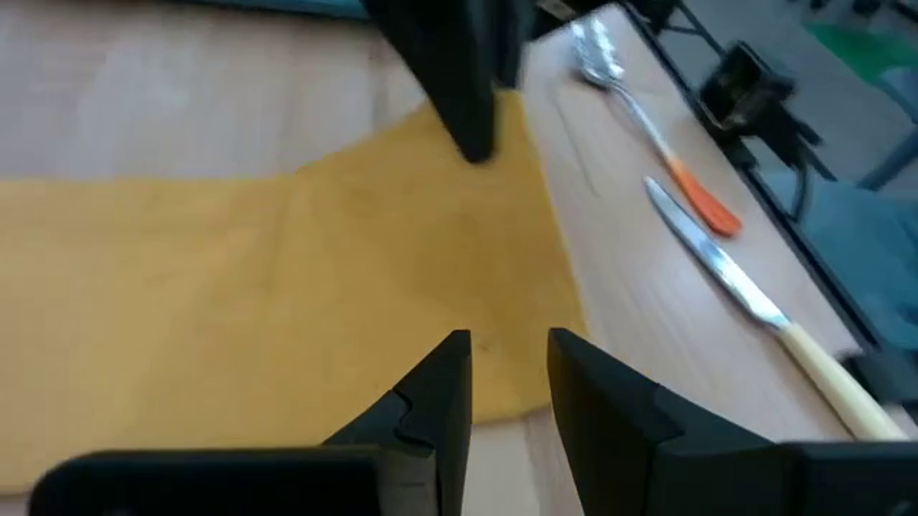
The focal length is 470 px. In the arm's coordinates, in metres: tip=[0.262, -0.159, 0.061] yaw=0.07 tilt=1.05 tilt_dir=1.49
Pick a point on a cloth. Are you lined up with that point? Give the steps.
Cloth: pixel (224, 307)
Spot straight below the gripper: (445, 437)
Error right in the image ~ -0.084 m
Error up in the image ~ 0.041 m
Image right, in the arm's axes = (cos(yaw), sin(yaw)) = (cos(0.07), sin(0.07)) = (0.998, 0.070)
Image up, in the arm's axes = (-sin(yaw), cos(yaw)) = (-0.070, 0.998)
Move = error right * image right + error up * image up = -0.084 * (0.998, 0.070) + 0.041 * (-0.070, 0.998) = (-0.087, 0.035) m
Target = tip + move = (0.262, -0.159) + (-0.087, 0.035) = (0.175, -0.124) m
Distance to move = sqrt((-0.087)**2 + 0.035**2) = 0.094 m
Lined up (within 0.02 m)? 0.094 >= 0.02, so no
